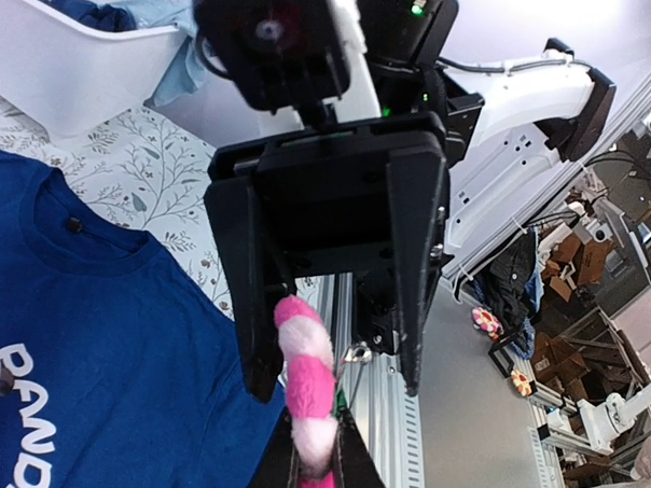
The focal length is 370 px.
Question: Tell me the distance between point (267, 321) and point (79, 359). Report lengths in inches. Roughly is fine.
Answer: Straight line: 9 inches.

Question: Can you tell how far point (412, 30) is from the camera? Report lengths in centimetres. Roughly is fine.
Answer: 17 centimetres from the camera.

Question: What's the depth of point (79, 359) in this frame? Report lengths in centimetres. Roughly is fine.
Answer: Around 24 centimetres.

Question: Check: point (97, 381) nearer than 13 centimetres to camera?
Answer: No

